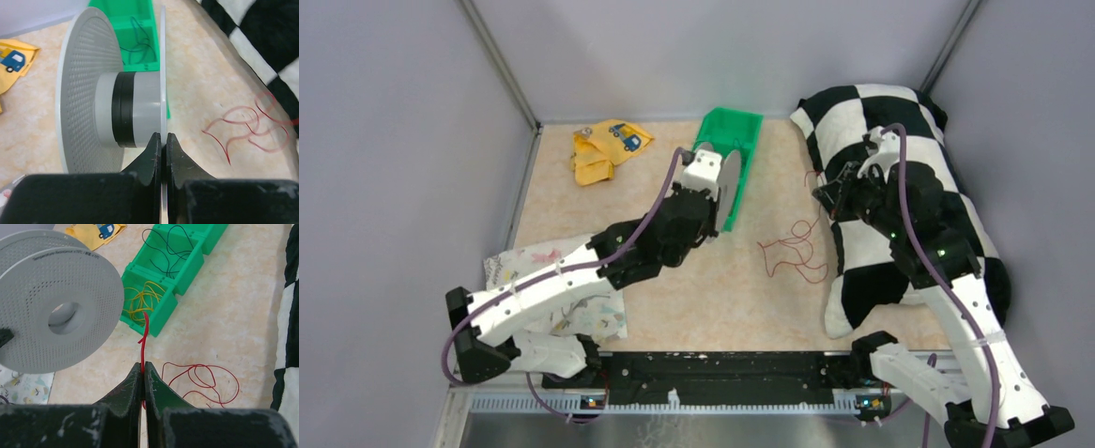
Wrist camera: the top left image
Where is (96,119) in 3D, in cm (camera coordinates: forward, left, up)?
(17.6, 4.5, -0.6)

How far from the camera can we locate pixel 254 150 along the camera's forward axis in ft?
1.410

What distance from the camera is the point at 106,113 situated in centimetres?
17.7

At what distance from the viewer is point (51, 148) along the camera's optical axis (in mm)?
460

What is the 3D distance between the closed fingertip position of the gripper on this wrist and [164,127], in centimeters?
2.8

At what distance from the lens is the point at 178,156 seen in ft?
0.322

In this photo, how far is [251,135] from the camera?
442 mm

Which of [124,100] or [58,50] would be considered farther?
[58,50]

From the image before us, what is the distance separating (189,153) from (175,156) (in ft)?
1.159

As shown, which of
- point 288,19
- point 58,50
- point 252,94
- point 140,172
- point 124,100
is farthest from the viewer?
point 58,50

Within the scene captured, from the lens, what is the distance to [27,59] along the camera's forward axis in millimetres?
544

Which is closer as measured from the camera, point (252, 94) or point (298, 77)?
point (298, 77)

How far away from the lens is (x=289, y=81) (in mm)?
388

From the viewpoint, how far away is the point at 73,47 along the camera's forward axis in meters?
0.143

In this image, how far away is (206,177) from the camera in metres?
0.075

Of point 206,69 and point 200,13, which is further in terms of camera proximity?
point 200,13

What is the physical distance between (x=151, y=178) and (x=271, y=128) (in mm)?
465

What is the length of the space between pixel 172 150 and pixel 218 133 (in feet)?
1.222

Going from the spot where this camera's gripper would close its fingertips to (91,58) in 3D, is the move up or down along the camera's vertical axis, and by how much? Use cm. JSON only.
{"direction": "up", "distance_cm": 6.3}

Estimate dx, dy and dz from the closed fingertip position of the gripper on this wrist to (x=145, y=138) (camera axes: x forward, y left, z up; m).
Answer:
(0.036, 0.016, -0.005)

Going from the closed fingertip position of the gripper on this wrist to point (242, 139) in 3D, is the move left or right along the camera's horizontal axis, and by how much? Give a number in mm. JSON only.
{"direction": "right", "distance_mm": 199}

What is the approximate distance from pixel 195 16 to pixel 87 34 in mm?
500

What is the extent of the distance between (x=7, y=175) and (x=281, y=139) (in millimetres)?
602

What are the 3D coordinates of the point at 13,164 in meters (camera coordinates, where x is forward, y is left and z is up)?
(0.452, 0.289, -0.113)

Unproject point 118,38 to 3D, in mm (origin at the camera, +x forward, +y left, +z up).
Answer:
(498, 73, 179)

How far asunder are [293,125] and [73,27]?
0.458 metres

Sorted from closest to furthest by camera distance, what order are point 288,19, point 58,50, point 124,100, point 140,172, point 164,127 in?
1. point 140,172
2. point 164,127
3. point 124,100
4. point 288,19
5. point 58,50
